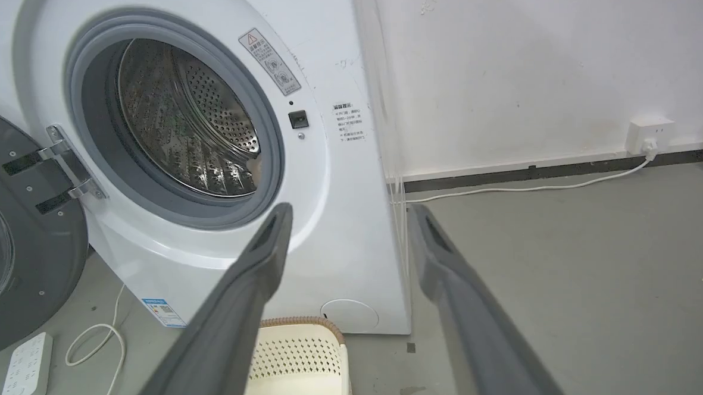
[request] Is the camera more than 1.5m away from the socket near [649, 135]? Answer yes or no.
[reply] No.
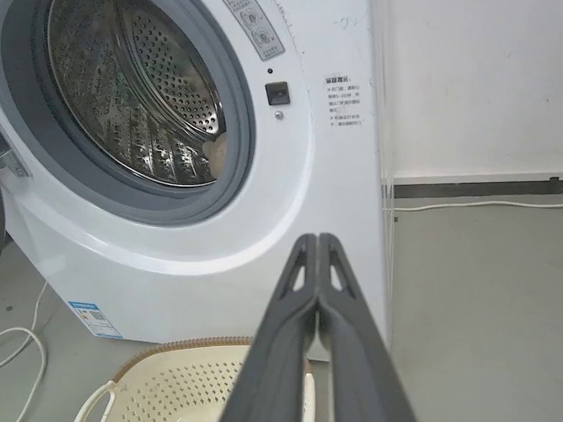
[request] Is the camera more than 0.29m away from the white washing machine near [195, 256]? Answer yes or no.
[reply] Yes.
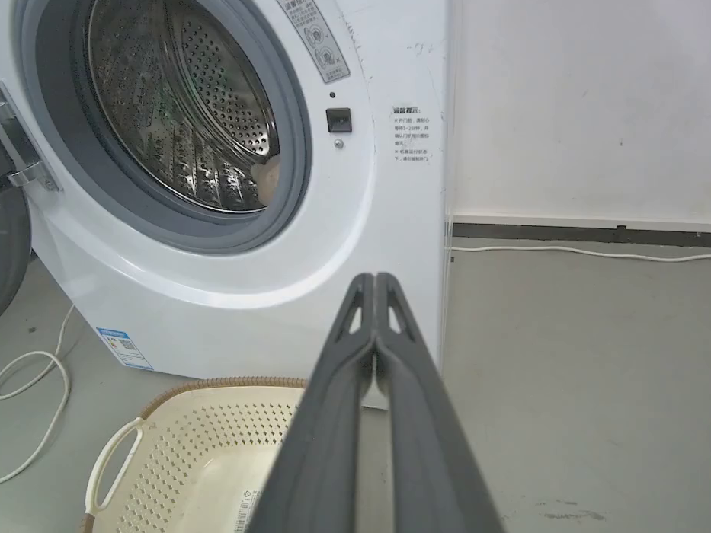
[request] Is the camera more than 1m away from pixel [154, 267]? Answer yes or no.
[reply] No.
